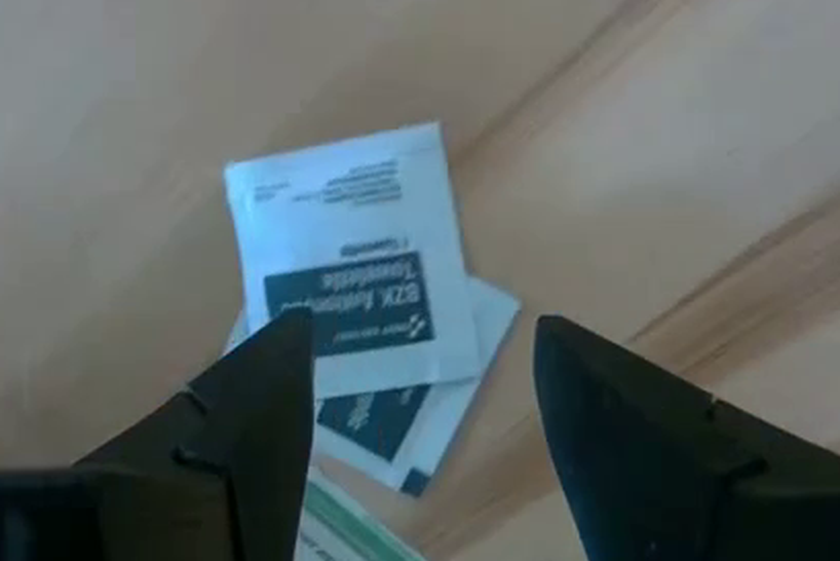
open gripper how much for the white printed packet at x=339, y=206?
a. 53 centimeters
b. 11 centimeters
c. 5 centimeters
d. 24 centimeters
Answer:
c
